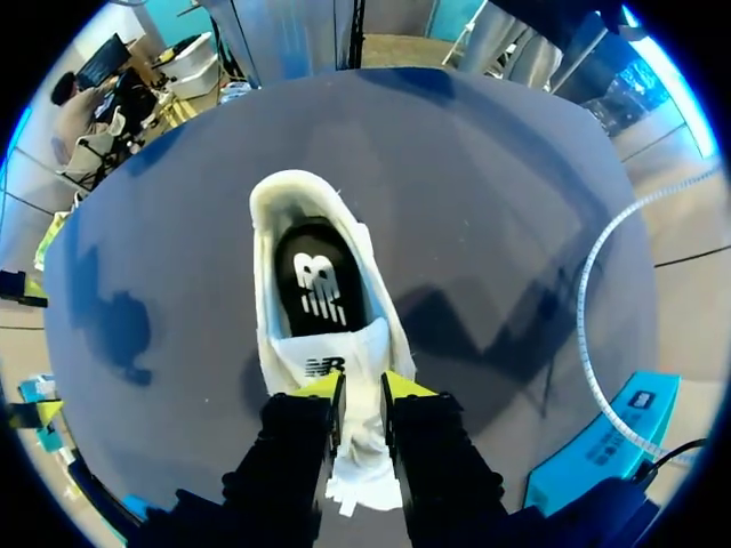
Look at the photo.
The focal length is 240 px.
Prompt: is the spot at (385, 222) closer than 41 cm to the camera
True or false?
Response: True

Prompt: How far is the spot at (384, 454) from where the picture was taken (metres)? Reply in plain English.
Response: The distance between the lens and the spot at (384, 454) is 0.115 m.

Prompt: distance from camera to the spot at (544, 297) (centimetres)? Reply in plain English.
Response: The camera is separated from the spot at (544, 297) by 23.0 cm.

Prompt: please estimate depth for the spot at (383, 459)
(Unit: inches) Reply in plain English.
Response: The spot at (383, 459) lies at roughly 4.5 in from the camera.

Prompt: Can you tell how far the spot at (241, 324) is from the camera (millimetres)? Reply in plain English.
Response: The distance from the camera to the spot at (241, 324) is 212 mm.

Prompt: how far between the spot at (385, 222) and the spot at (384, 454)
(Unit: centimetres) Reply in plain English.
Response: In the real scene, the spot at (385, 222) and the spot at (384, 454) are separated by 19.7 cm, point to point.

